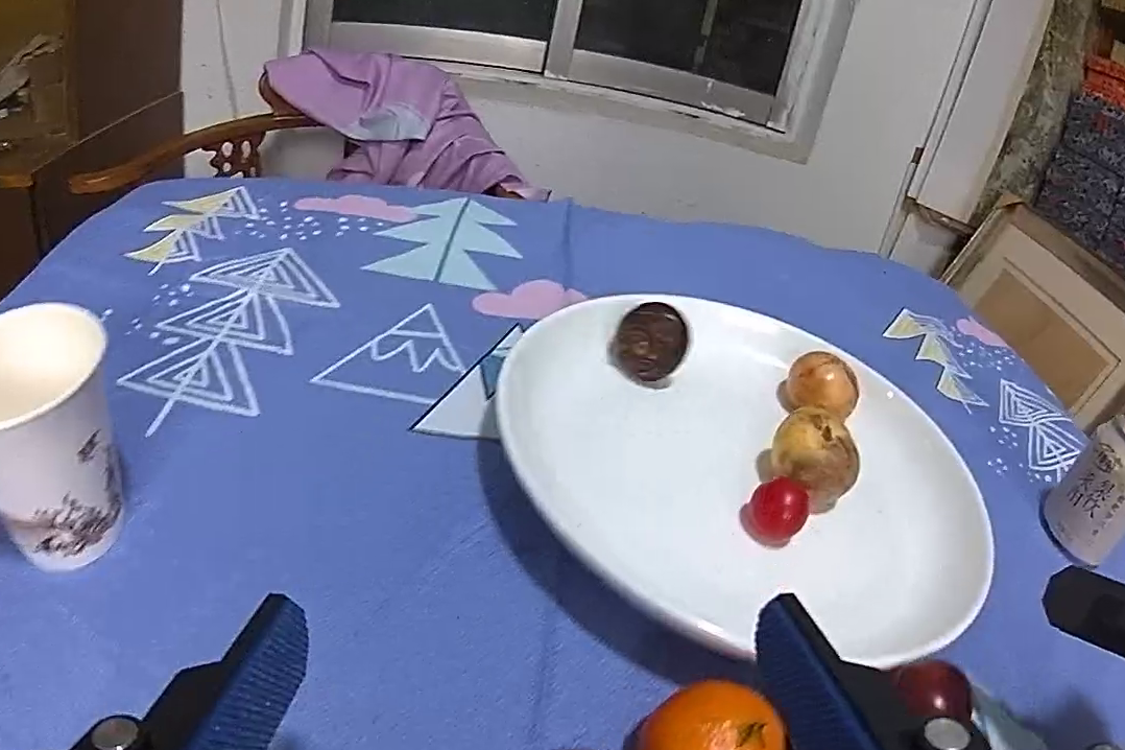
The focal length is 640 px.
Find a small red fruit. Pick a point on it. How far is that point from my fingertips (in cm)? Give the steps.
Where the fingertips would meet: at (528, 601), depth: about 13.1 cm
Small red fruit: at (776, 508), depth: about 26.4 cm
Ahead = object depth - fingertip depth = 26.4 - 13.1 = 13.3 cm
Right of the fingertips: about 10.8 cm
Down from the fingertips: about -0.3 cm
Distance = sqrt(ahead^2 + right^2 + down^2) = sqrt(13.3^2 + 10.8^2 + (-0.3)^2) = 17.1 cm
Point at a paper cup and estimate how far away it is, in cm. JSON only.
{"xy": [27, 446], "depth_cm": 15.8}
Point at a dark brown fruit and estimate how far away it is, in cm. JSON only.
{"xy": [649, 344], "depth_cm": 33.0}
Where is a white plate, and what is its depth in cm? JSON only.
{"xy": [644, 499], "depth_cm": 28.0}
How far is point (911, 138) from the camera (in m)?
1.203
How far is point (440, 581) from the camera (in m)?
0.238
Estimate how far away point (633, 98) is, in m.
1.253
